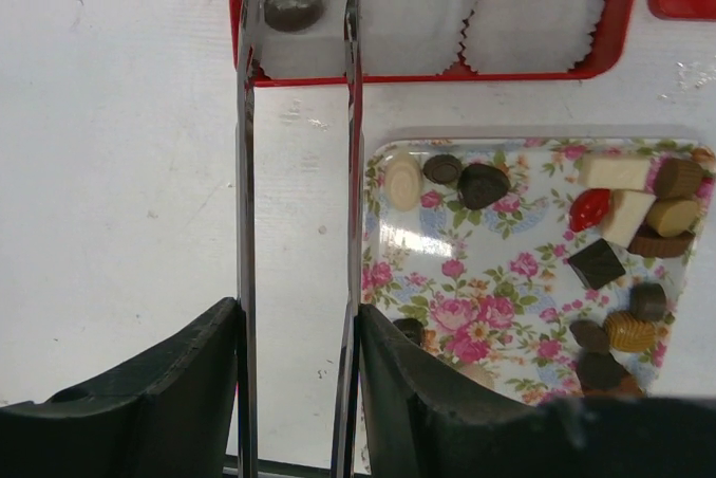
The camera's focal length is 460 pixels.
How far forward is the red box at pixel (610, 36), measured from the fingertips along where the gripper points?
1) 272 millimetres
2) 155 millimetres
2
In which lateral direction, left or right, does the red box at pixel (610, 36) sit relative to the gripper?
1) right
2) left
1
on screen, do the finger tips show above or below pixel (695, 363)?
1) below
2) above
2
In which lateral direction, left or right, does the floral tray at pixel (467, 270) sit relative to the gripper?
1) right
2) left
1
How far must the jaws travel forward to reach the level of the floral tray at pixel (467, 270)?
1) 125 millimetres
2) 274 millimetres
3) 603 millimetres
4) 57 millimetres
1
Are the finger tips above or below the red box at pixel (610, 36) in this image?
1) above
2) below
2
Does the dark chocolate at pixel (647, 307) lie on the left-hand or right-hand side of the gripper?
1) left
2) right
2
